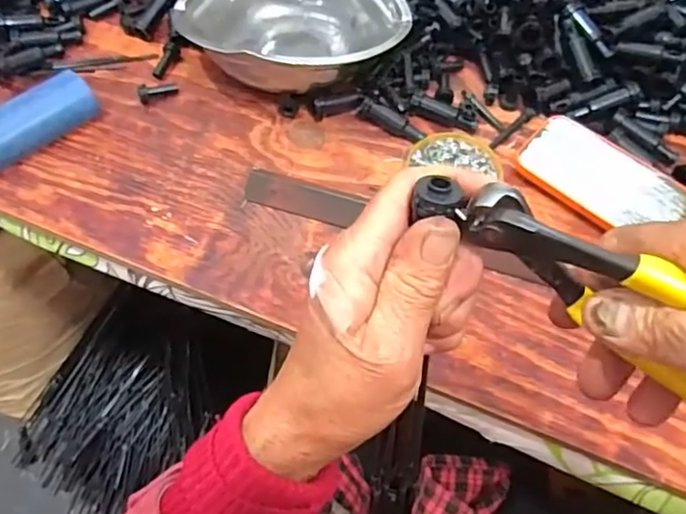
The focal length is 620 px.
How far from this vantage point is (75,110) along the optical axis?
0.569 metres

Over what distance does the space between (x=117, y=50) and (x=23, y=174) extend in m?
0.176

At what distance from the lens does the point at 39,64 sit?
60.0cm

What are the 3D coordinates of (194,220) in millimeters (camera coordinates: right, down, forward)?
(-130, -33, 532)

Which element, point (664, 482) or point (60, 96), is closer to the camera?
point (664, 482)

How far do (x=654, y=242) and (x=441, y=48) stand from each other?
45.2 cm

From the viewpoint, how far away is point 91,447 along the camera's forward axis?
1046 mm

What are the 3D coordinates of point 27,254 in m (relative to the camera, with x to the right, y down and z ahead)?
(-0.476, -0.006, 0.919)

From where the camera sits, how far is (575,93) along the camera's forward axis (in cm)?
59.0

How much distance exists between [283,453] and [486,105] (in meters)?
0.435

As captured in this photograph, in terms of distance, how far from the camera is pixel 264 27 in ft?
2.091

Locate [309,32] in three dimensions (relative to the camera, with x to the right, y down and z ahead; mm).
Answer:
(-36, -243, 645)

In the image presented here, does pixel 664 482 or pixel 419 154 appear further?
pixel 419 154

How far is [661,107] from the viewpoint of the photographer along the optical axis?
1.913ft

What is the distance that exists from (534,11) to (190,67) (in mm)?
355

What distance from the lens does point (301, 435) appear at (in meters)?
0.262

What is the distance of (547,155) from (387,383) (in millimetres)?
378

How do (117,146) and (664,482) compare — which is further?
(117,146)

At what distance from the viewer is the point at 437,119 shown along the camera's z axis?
579mm

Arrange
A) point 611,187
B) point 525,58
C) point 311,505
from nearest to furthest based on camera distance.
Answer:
point 311,505 < point 611,187 < point 525,58

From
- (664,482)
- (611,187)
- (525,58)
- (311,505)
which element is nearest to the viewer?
(311,505)

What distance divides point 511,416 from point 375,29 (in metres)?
0.382

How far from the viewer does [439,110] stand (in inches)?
22.67
